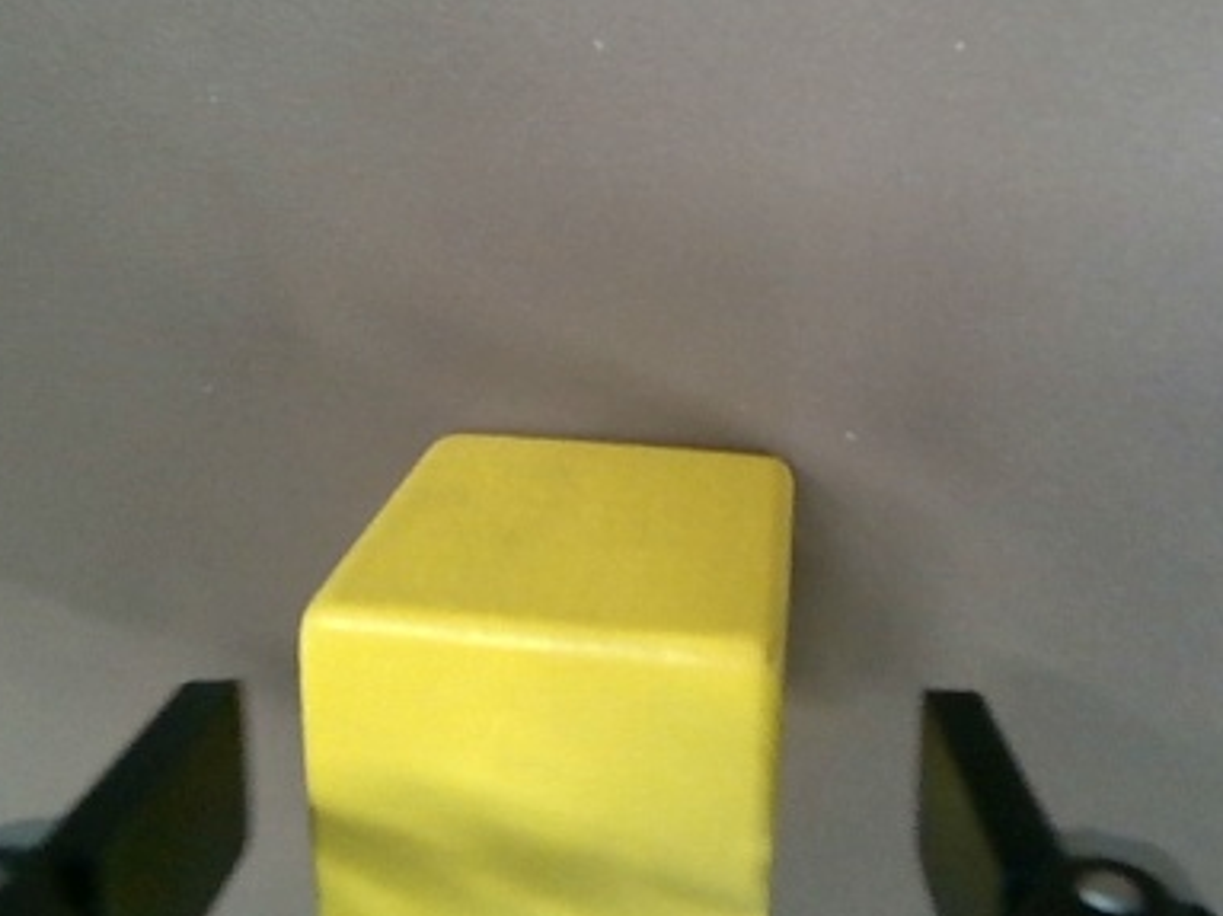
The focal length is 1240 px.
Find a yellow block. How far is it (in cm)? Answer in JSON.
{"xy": [544, 649], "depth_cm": 11.8}
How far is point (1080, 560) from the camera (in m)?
0.162
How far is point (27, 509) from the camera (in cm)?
17.8
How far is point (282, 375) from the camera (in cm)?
16.8
